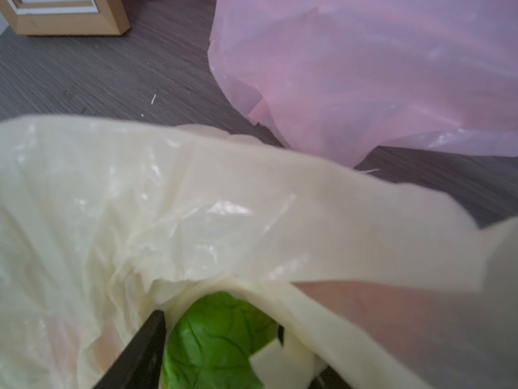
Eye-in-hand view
offset from gripper axis to the green fruit at pixel [212, 353]	left by 0.7cm / down by 0.1cm
the green fruit at pixel [212, 353] distance from lens	8.5cm
